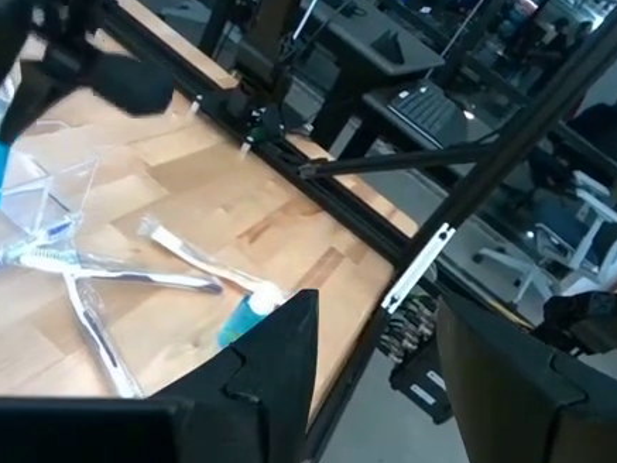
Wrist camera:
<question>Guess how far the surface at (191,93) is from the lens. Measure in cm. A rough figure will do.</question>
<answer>77 cm</answer>
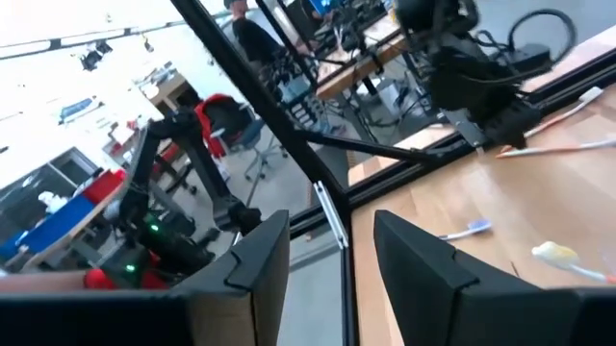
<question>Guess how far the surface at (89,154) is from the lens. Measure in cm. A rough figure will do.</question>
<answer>510 cm</answer>
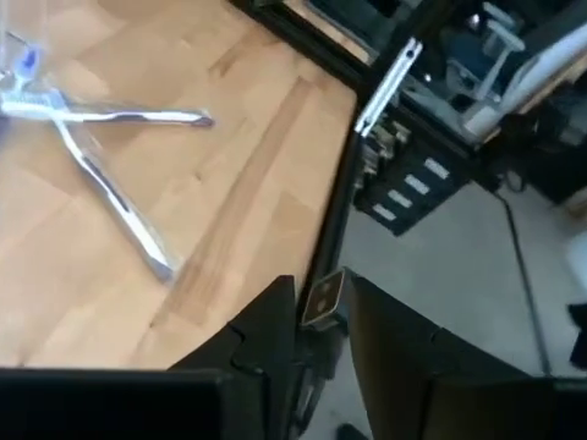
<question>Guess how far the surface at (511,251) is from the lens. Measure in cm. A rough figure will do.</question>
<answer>256 cm</answer>
